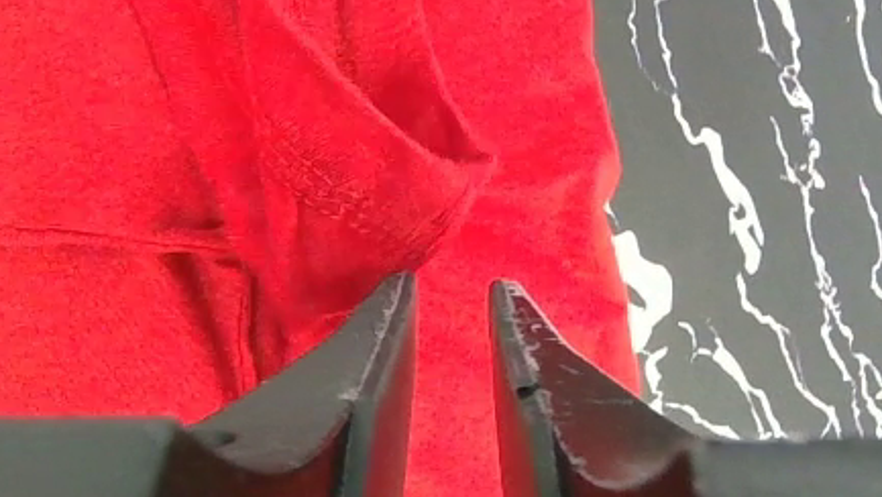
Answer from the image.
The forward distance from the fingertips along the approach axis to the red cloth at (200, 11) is 8 centimetres.
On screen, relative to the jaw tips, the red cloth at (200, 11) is higher.
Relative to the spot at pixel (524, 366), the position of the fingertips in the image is higher.
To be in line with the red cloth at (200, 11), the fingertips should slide 6 centimetres left.
